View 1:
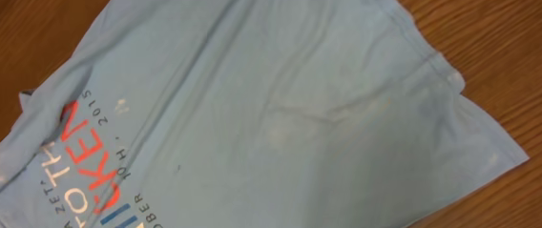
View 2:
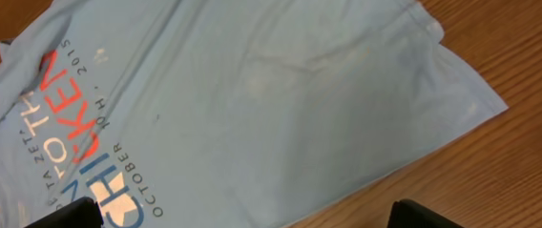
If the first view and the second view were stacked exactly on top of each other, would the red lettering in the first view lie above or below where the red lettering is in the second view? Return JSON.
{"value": "below"}

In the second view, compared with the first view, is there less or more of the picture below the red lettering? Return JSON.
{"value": "more"}

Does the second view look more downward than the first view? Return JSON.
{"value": "yes"}

